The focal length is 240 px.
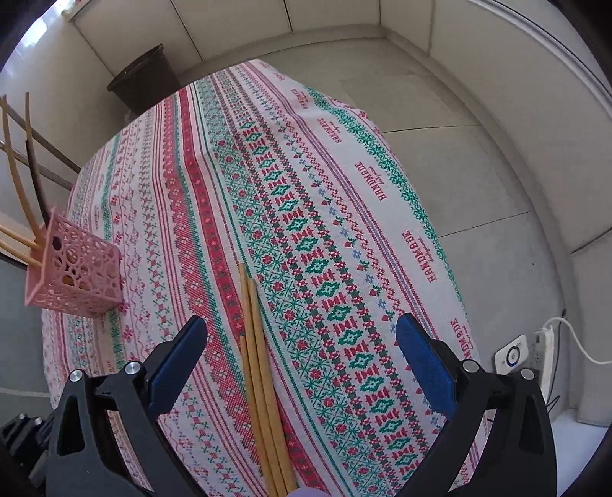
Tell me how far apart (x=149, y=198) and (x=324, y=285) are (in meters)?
0.202

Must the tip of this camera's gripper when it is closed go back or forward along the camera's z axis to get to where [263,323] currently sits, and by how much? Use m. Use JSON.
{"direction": "forward", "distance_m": 0.025}

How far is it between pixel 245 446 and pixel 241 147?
0.255 m

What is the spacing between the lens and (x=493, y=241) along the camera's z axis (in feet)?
1.217

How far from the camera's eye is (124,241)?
20.7cm

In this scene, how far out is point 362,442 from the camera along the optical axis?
0.115 m

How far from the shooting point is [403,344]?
0.322 ft

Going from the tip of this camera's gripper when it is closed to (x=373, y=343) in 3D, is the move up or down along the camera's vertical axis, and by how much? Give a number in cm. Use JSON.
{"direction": "down", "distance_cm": 2.1}

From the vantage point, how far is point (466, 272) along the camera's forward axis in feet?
1.203

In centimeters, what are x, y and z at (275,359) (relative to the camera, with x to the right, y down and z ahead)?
(-1.8, 7.1, 14.5)

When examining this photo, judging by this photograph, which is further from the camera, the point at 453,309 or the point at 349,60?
the point at 349,60

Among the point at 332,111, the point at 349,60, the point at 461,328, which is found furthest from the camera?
the point at 349,60

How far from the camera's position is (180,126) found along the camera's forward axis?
24.0 cm

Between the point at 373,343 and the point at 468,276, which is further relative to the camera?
the point at 468,276

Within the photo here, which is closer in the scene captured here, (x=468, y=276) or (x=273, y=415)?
(x=273, y=415)

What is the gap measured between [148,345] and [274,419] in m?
0.125

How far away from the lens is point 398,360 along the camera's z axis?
0.130 metres

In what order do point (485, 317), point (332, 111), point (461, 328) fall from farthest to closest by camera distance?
1. point (485, 317)
2. point (332, 111)
3. point (461, 328)

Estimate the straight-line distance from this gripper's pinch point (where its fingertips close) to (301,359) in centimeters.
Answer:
3.5

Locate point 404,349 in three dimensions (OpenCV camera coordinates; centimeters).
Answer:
(4.8, 4.6, 9.7)

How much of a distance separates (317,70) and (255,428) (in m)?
0.924

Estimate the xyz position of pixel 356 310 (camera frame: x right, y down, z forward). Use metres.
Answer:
(0.035, 0.037, 0.146)

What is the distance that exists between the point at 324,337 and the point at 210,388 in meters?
0.094

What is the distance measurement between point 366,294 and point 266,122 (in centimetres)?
18.2

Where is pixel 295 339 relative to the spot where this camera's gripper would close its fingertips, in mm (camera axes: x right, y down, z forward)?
(-6, 20, 18)

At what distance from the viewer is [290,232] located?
0.172 metres

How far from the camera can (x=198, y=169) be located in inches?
8.04
